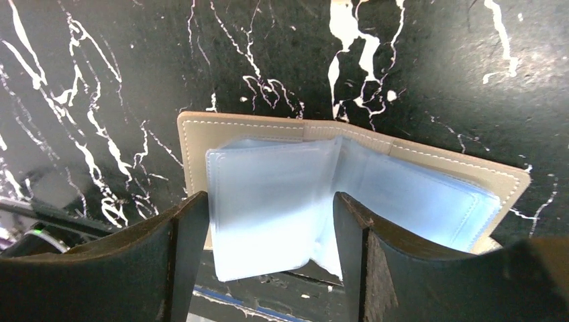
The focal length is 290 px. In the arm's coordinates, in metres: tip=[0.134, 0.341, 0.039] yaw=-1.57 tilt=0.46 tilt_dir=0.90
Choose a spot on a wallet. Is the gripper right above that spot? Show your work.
Wallet: at (319, 157)
Where the gripper would land: (269, 198)
Gap right in the picture ~ 0.021 m
Gap up in the picture ~ 0.022 m
Picture right, in the arm's axes = (cos(yaw), sin(yaw)) = (cos(-1.57), sin(-1.57)) = (0.001, -1.000)
Picture up, in the arm's axes = (-sin(yaw), cos(yaw)) = (1.000, 0.001)
Move = gap right * picture right + gap up * picture up = 0.021 * (0.001, -1.000) + 0.022 * (1.000, 0.001) = (0.022, -0.021) m
Target = tip + move = (0.134, 0.341) + (0.022, -0.021) = (0.156, 0.320) m
Distance to move = sqrt(0.022**2 + (-0.021)**2) = 0.030 m
Lined up (within 0.02 m)? 0.030 >= 0.02, so no
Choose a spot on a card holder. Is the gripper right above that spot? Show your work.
Card holder: at (275, 180)
Where the gripper would land: (269, 198)
Gap right in the picture ~ 0.004 m
Gap up in the picture ~ 0.013 m
Picture right, in the arm's axes = (cos(yaw), sin(yaw)) = (cos(-1.57), sin(-1.57)) = (0.001, -1.000)
Picture up, in the arm's axes = (-sin(yaw), cos(yaw)) = (1.000, 0.001)
Move = gap right * picture right + gap up * picture up = 0.004 * (0.001, -1.000) + 0.013 * (1.000, 0.001) = (0.013, -0.004) m
Target = tip + move = (0.134, 0.341) + (0.013, -0.004) = (0.147, 0.337) m
Distance to move = sqrt(0.013**2 + (-0.004)**2) = 0.014 m
Lined up (within 0.02 m)? 0.014 < 0.02, so yes
